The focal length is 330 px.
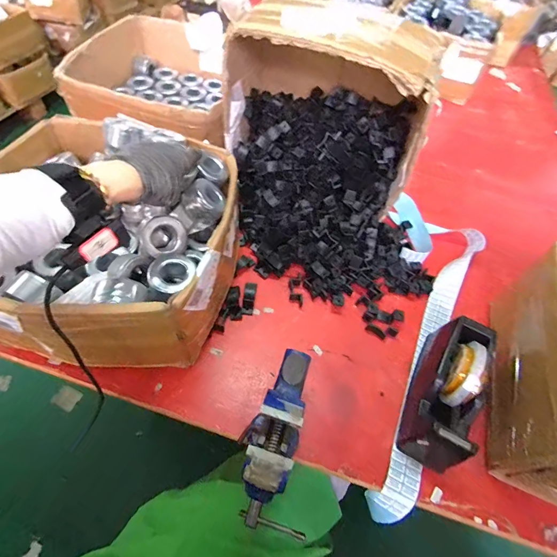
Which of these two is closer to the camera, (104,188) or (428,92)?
(104,188)

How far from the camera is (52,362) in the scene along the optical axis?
19.34 inches

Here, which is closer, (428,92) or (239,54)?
(428,92)

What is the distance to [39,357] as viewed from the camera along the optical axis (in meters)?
0.494

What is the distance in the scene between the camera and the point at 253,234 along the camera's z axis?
647 millimetres

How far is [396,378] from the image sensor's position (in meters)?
0.532

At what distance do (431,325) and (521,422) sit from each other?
0.197 meters

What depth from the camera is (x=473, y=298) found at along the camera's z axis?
66.9 cm

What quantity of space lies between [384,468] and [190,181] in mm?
487

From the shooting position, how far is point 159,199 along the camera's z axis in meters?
0.382

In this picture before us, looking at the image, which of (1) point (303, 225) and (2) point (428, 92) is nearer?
(2) point (428, 92)

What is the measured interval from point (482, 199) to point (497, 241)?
139mm

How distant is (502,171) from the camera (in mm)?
905

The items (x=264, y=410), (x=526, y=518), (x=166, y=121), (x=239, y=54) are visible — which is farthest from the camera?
(x=166, y=121)

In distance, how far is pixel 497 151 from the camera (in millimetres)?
953

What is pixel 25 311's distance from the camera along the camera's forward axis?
1.240ft

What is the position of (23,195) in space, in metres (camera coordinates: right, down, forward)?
(-0.211, -0.068, 0.276)

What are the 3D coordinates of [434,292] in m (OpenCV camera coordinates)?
(0.291, 0.025, 0.622)

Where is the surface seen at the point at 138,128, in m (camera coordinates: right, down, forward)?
(-0.214, -0.229, 0.510)

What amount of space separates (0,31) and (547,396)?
8.174ft

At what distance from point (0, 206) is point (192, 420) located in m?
0.349

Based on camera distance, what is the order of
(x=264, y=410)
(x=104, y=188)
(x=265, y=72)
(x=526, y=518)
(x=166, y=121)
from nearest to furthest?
(x=104, y=188) < (x=264, y=410) < (x=526, y=518) < (x=166, y=121) < (x=265, y=72)

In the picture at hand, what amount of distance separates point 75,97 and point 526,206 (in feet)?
3.353
